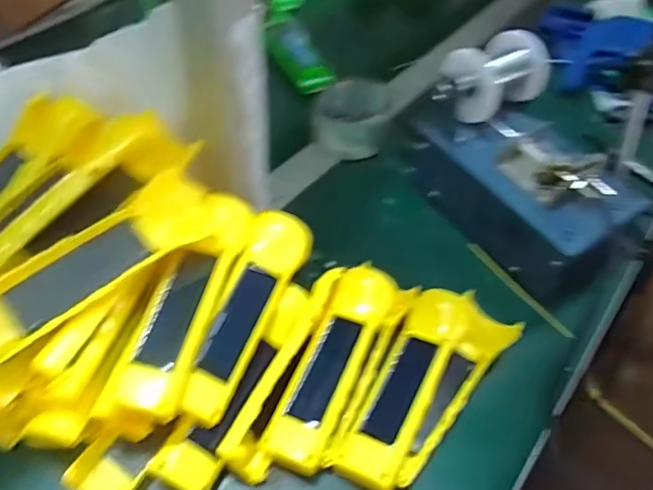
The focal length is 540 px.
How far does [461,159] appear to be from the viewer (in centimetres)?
51.0

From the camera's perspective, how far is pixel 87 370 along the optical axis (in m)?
0.344

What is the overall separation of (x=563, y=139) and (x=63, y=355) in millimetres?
634

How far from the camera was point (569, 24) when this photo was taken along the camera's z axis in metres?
0.762

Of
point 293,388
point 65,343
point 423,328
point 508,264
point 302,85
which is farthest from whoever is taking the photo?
point 302,85

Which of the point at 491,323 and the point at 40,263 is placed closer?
the point at 40,263

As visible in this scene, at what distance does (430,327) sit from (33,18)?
26.46 inches

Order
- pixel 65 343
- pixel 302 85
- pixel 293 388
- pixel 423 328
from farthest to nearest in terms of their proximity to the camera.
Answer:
pixel 302 85 → pixel 423 328 → pixel 293 388 → pixel 65 343

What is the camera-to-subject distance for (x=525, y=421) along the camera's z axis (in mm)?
420

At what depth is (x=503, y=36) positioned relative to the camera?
1.705 ft

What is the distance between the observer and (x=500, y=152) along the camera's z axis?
51.1 centimetres

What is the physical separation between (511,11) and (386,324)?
2.068ft

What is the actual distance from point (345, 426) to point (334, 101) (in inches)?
14.72

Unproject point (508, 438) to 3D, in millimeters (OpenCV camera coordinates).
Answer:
(139, 148, 416)

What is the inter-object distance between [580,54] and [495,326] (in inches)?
18.24

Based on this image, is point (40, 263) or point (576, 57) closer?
point (40, 263)

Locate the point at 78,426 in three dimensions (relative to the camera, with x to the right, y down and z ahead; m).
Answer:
(-0.157, 0.115, 0.344)

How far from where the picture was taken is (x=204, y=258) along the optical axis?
1.291ft

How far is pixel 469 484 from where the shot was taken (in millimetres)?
394

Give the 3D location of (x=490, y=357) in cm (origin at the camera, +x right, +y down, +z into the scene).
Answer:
(13.1, 9.0, 43.5)

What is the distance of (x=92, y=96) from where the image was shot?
44.0 cm

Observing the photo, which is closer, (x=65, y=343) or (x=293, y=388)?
(x=65, y=343)

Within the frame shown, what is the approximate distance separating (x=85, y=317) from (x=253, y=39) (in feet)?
0.703
